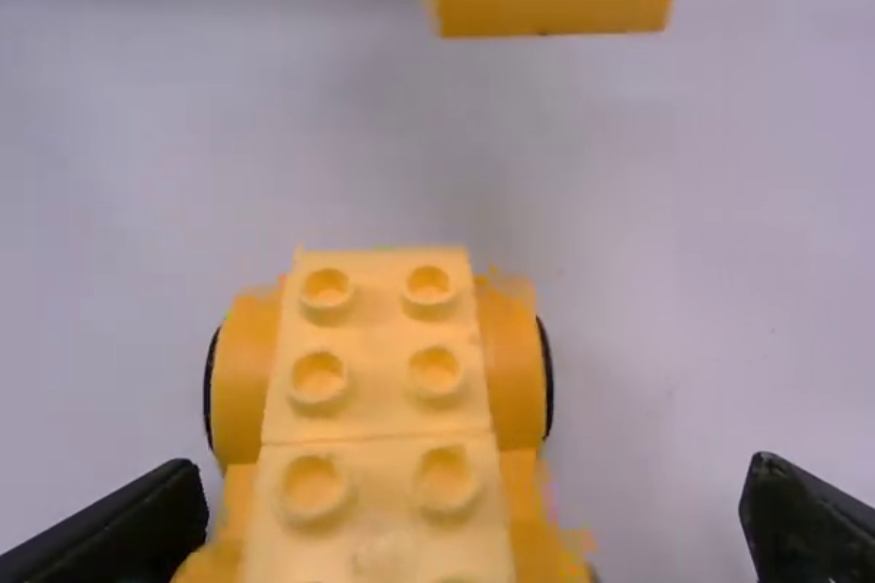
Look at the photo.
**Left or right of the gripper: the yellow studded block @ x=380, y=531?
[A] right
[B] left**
B

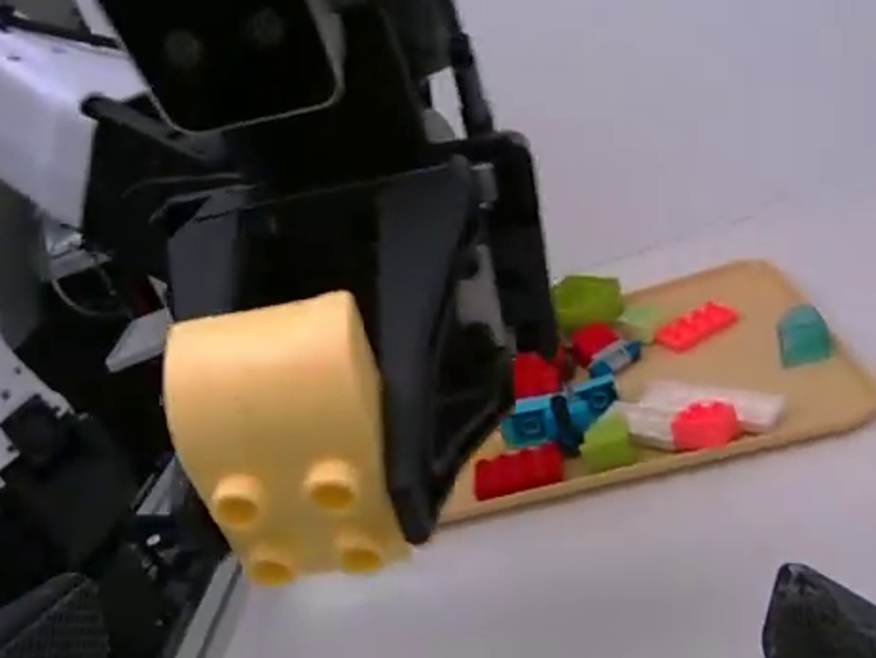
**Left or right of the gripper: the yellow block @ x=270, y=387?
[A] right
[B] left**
B

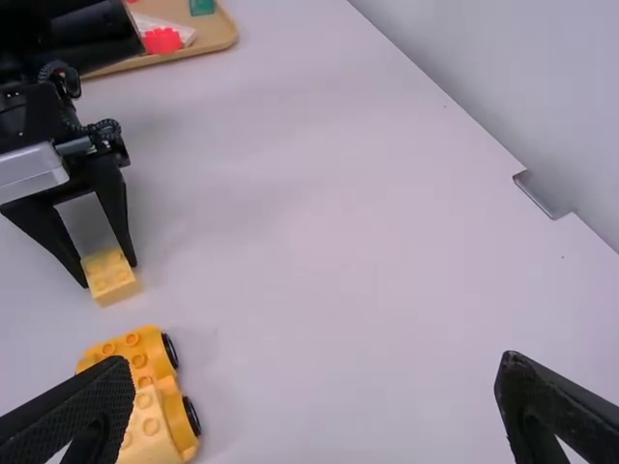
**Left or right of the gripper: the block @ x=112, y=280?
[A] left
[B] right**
A

